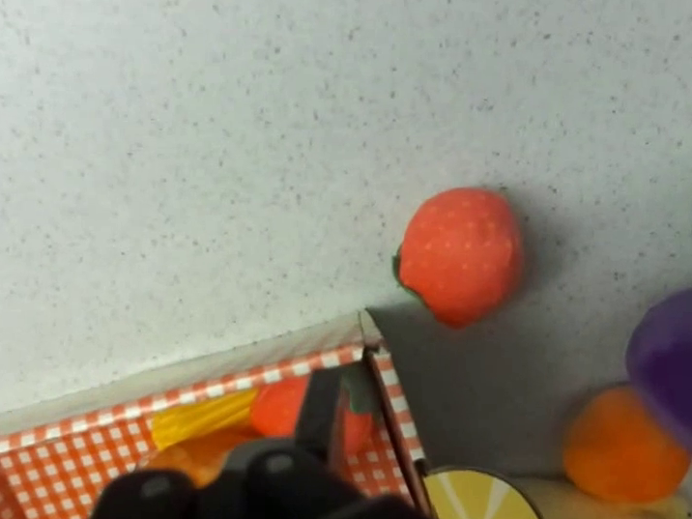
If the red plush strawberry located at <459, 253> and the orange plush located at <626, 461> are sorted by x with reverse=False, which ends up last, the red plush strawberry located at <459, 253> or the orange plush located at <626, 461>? The orange plush.
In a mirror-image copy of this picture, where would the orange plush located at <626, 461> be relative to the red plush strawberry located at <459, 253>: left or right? Left.
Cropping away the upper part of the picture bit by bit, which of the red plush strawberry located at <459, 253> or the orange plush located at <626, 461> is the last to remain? The orange plush.
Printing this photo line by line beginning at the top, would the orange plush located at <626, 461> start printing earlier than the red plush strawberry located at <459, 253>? No.
